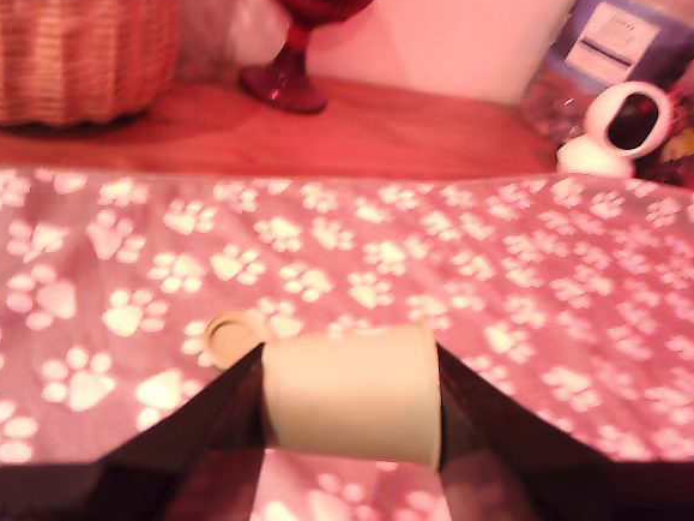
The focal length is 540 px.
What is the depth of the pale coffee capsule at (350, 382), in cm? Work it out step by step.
Actual span ≈ 2.6 cm
Edge pixels: (349, 334), (353, 458)
Span in the image = √((353 − 349)² + (458 − 334)²) = 124 px
Depth = focal length × actual span / span in the image = 540 × 2.6 / 124 = 11.3 cm
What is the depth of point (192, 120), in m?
0.450
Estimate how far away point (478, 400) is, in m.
0.095
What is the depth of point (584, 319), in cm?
40.5
